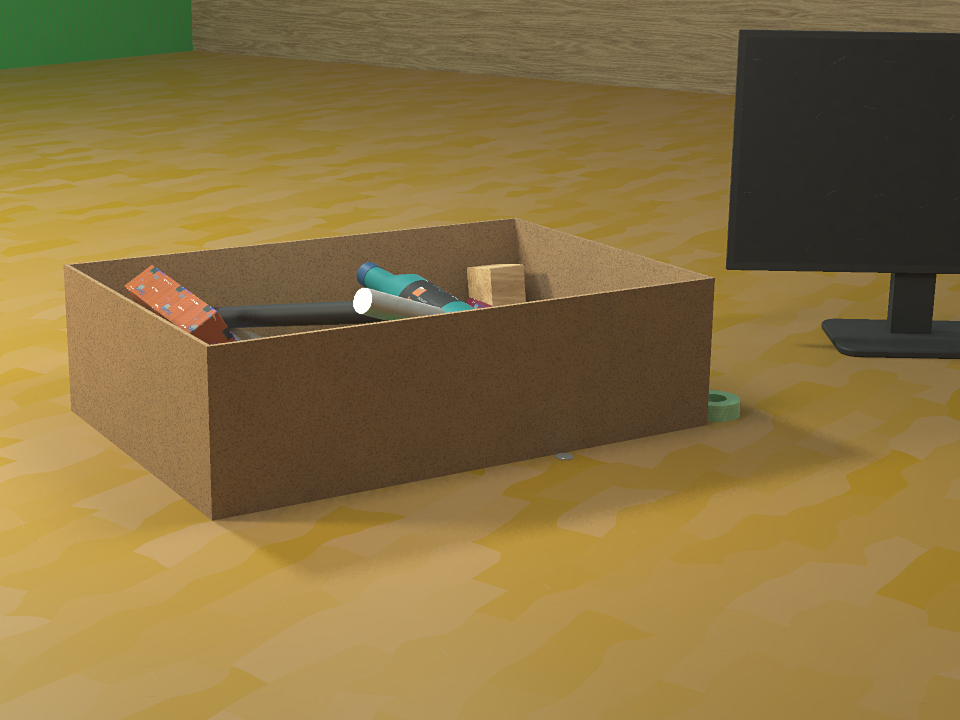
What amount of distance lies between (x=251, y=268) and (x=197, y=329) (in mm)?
289

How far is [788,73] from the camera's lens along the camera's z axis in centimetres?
215.7

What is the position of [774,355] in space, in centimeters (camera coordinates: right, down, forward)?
(38.3, -0.6, 217.8)

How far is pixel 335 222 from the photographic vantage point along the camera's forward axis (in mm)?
3010

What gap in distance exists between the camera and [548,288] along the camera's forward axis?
2.114 m

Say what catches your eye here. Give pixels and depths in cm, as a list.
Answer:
- cube [497, 284]: 207.6 cm

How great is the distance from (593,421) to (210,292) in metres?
0.487

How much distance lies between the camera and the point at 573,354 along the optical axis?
1760 mm

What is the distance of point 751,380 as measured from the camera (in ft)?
6.769

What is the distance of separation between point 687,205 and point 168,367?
178.0cm

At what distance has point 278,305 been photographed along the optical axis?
1.848 m

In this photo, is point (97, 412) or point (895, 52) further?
point (895, 52)

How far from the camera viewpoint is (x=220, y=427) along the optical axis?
5.112 feet

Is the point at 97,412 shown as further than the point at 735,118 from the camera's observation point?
No

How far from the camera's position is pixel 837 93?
2163 mm

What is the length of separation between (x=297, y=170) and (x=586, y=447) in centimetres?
190.1

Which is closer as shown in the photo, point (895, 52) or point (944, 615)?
point (944, 615)

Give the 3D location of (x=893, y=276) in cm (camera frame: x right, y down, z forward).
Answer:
(55.5, -11.2, 224.5)
